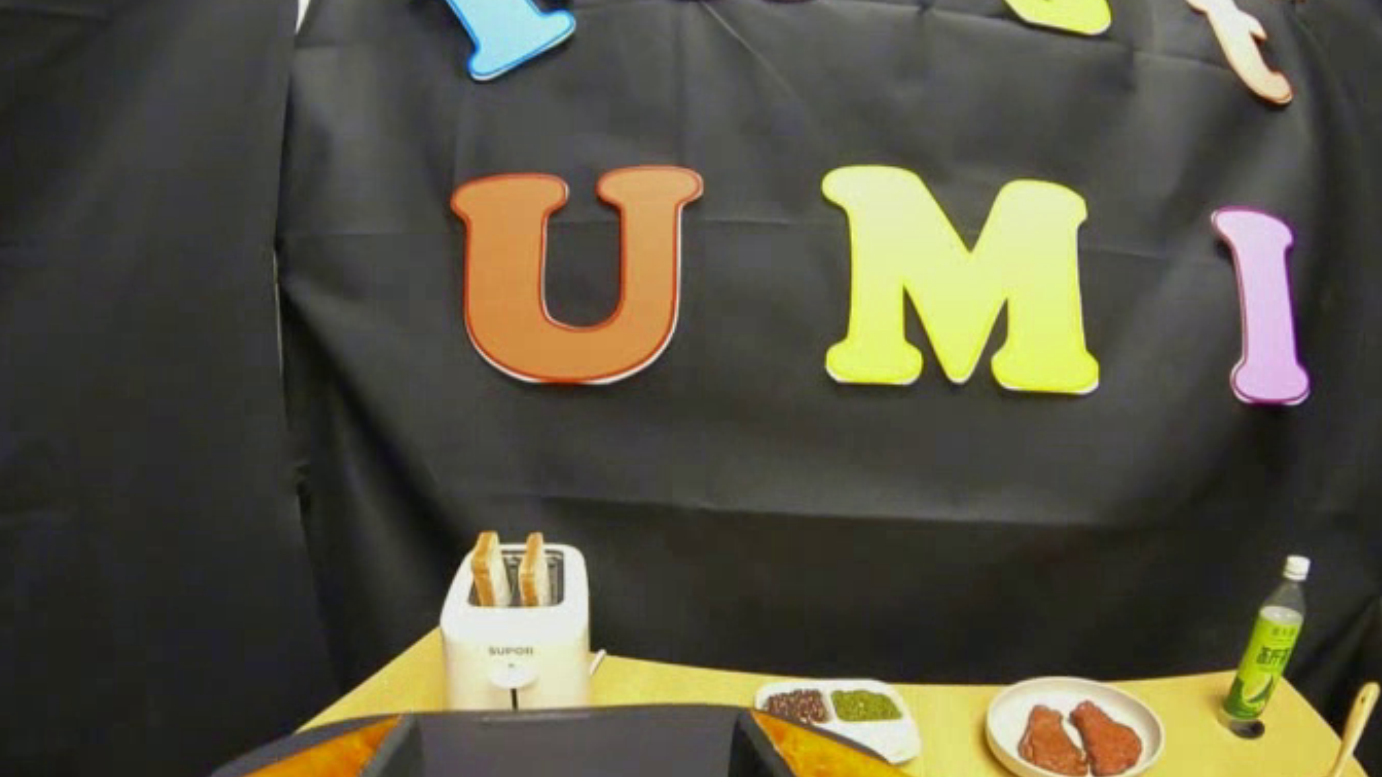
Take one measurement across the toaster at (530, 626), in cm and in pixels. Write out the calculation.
True span ~ 11.6 cm
Opposite edges: (440, 630), (588, 624)
Apparent span = sqrt((588 - 440)**2 + (630 - 624)**2) = 148 px
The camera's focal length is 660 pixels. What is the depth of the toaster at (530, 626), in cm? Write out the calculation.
Depth = focal length * true span / apparent span = 660 * 11.6 / 148 = 51.7 cm
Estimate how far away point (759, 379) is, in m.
0.700
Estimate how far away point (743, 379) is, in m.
0.704
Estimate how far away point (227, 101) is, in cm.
66.4
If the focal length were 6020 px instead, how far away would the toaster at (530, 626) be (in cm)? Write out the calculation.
Depth = focal length * true span / apparent span = 6020 * 11.6 / 148 = 471.8 cm
